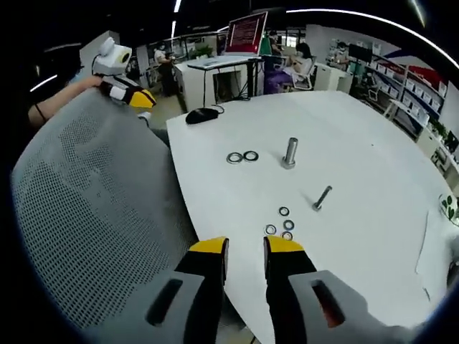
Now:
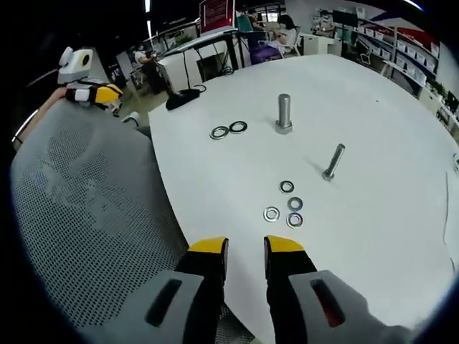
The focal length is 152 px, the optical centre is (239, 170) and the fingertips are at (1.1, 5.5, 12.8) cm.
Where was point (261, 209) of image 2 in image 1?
[262, 225]
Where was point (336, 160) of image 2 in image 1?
[324, 196]
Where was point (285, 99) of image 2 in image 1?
[293, 142]
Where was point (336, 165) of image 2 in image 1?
[323, 200]
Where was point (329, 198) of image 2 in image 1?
[315, 225]
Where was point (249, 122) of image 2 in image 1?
[260, 153]
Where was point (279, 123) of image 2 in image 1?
[285, 159]
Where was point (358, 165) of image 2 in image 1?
[343, 201]
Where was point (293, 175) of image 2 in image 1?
[289, 203]
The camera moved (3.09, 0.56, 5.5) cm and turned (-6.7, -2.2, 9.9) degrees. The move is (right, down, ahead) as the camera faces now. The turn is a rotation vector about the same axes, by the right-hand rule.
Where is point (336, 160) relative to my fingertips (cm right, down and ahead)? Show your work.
Match in image 1: (324, 196)
Lens distortion: too large to triangulate
Estimated depth ≈ 15.5 cm
Right of the camera ≈ 11.7 cm
Down from the camera ≈ -1.2 cm
Offset = (right, down, depth) − fingertips = (11.7, -1.2, 15.5) − (1.1, 5.5, 12.8) = (10.6, -6.7, 2.7) cm
Between the fingers? no
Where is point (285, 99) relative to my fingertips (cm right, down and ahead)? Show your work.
Match in image 1: (293, 142)
Lens distortion: too large to triangulate
Estimated depth ≈ 20.0 cm
Right of the camera ≈ 6.7 cm
Down from the camera ≈ -10.6 cm
Offset = (right, down, depth) − fingertips = (6.7, -10.6, 20.0) − (1.1, 5.5, 12.8) = (5.6, -16.1, 7.2) cm
Between the fingers? no
